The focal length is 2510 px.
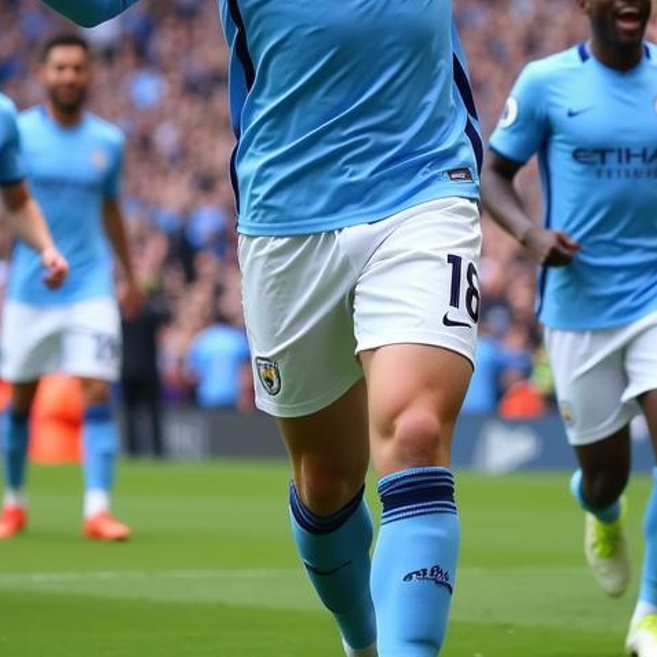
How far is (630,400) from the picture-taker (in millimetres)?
9498

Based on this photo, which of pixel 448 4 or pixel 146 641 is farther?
pixel 146 641

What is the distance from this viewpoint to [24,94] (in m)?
35.0

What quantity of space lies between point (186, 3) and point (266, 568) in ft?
70.5

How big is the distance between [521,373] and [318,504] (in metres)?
19.6

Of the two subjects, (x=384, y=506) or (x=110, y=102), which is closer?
(x=384, y=506)

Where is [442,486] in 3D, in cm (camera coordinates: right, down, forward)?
(25, 35, 555)

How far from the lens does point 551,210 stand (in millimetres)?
9835

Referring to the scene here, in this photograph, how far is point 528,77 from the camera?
977 cm

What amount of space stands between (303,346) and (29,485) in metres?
17.3

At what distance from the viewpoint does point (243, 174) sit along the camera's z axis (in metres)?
5.96

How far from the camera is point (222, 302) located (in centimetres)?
2970

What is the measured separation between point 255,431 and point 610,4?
18.2m

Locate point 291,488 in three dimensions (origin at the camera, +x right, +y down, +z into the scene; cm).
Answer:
(-9, 39, 617)

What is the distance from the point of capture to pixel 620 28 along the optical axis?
9.61 metres

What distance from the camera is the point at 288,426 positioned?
6.05m

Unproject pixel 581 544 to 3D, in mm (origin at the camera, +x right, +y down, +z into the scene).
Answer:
(1540, 1312, 15312)

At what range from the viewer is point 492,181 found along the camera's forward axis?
9692 millimetres

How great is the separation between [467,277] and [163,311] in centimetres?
2275

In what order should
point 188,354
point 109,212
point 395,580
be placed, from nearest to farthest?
1. point 395,580
2. point 109,212
3. point 188,354

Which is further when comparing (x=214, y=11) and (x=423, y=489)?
(x=214, y=11)

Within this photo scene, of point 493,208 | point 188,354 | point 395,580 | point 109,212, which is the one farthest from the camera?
point 188,354

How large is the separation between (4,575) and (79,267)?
2.74 meters
